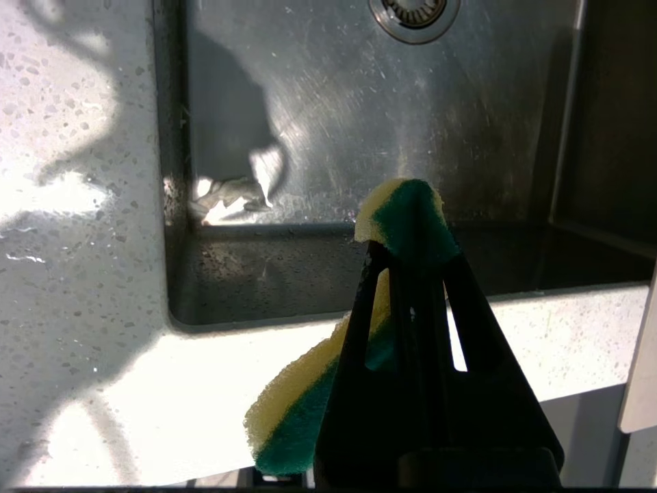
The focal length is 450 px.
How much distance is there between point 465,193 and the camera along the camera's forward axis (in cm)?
53.3

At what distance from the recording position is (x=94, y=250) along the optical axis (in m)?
0.24

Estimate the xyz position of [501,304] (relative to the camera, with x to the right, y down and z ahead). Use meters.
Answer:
(0.130, 0.043, 0.319)

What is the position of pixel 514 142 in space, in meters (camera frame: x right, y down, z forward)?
(0.235, -0.131, 0.538)

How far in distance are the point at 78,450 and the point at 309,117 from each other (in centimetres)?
34.7

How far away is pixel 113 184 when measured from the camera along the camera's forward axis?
24.0 centimetres

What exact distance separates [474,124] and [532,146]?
0.09m

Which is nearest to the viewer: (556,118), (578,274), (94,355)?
(94,355)

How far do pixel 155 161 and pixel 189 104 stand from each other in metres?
0.22

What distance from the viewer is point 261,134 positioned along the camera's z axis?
457mm

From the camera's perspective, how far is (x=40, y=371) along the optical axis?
249mm

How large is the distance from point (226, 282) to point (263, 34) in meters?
0.26

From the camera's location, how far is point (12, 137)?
8.84 inches

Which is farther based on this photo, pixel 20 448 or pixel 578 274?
pixel 578 274

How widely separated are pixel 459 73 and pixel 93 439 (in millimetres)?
491

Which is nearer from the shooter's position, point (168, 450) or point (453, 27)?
point (168, 450)

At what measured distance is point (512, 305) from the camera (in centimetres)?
32.1

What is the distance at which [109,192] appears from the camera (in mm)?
240

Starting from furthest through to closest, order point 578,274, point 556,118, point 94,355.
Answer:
point 556,118 → point 578,274 → point 94,355

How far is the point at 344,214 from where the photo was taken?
49.3 centimetres

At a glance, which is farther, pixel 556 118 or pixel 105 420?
pixel 556 118

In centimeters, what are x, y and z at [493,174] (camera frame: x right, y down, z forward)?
(20.7, -8.9, 53.9)

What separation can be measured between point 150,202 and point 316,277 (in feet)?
0.50
